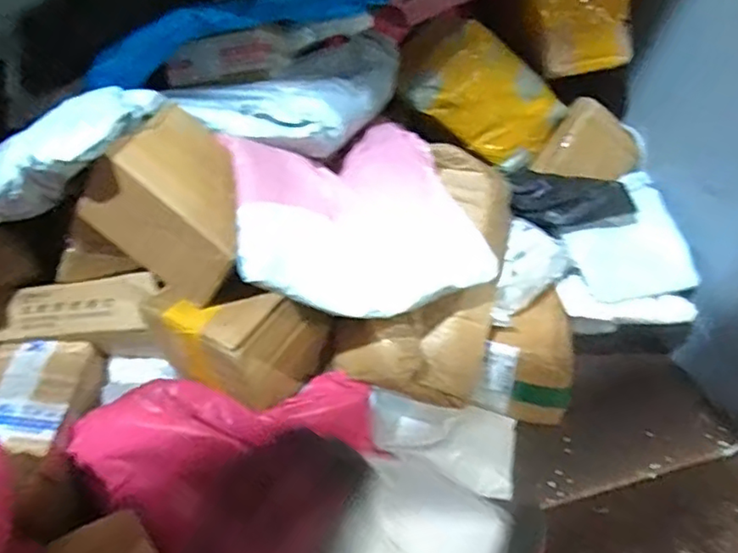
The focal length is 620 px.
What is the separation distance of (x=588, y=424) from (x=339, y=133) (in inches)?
18.61

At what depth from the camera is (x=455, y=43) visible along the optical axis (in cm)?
72.1

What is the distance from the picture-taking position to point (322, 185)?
0.592m

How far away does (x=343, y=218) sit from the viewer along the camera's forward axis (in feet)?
1.894

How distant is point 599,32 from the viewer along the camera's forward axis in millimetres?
725

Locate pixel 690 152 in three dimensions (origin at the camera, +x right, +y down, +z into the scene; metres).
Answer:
(0.394, -0.152, 0.751)

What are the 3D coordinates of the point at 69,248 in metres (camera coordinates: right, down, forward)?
(-0.311, -0.029, 0.639)

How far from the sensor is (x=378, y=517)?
31.5cm

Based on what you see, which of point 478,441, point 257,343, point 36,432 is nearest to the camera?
point 257,343

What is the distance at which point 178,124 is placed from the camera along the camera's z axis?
1.827ft

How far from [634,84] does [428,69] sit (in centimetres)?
28.9

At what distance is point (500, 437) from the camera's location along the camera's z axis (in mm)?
732

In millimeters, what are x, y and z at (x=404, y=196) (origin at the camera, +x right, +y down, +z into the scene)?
(36, -82, 627)

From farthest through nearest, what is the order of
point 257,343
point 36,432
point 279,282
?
point 36,432 > point 257,343 > point 279,282

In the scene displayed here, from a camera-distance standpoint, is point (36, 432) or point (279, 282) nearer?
point (279, 282)

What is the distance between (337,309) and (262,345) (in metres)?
0.088

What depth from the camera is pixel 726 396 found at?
76.6cm

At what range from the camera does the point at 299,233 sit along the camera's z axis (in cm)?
51.2

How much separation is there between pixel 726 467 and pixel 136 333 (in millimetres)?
674

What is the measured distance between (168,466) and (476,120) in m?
0.522

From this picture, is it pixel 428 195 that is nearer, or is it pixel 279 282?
pixel 279 282

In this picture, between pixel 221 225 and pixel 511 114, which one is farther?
pixel 511 114

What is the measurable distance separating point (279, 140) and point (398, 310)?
19.5cm
